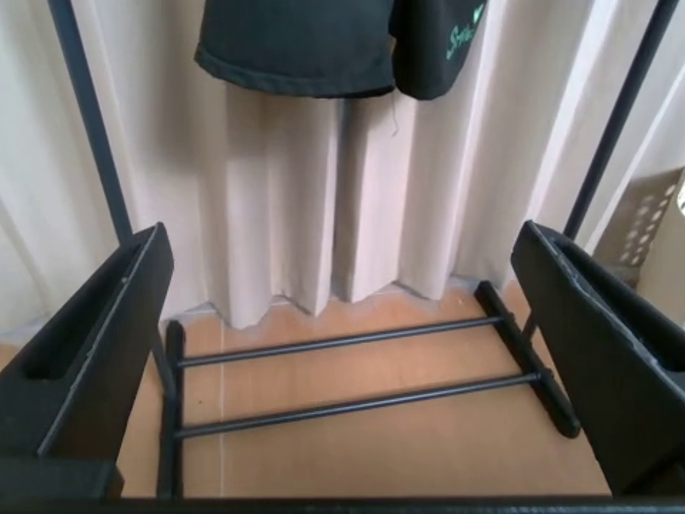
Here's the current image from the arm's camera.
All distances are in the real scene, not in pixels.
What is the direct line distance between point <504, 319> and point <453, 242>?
approx. 0.234 m

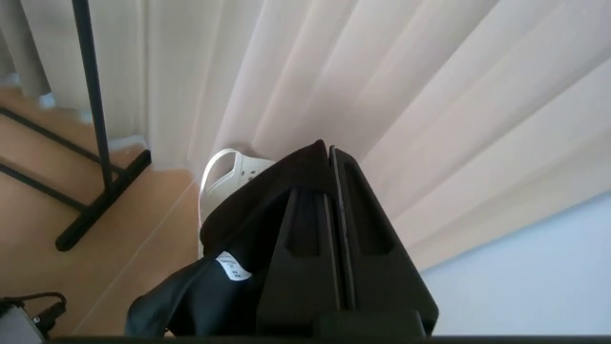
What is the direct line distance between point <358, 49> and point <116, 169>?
approx. 0.898 m

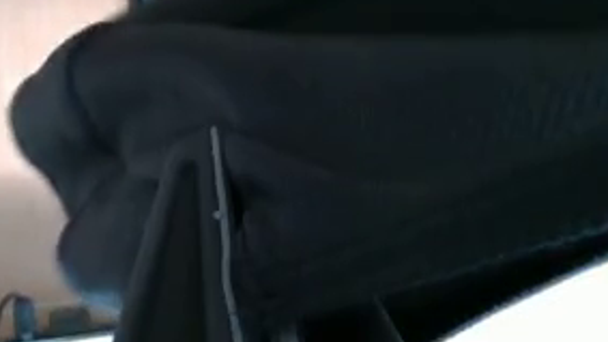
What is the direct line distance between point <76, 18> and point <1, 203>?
approx. 0.322 m

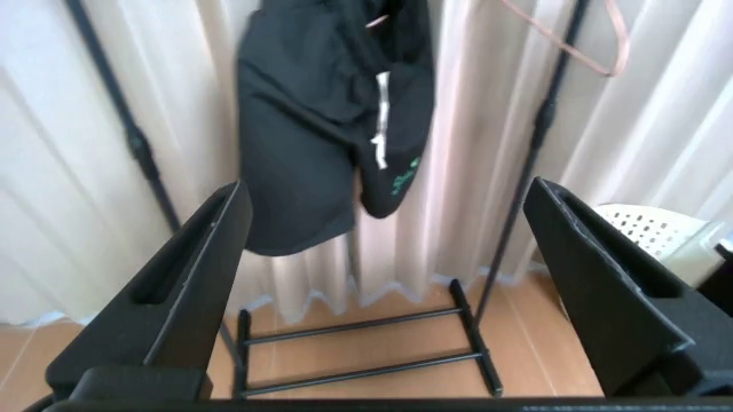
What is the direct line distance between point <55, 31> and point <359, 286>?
approx. 1.030 m

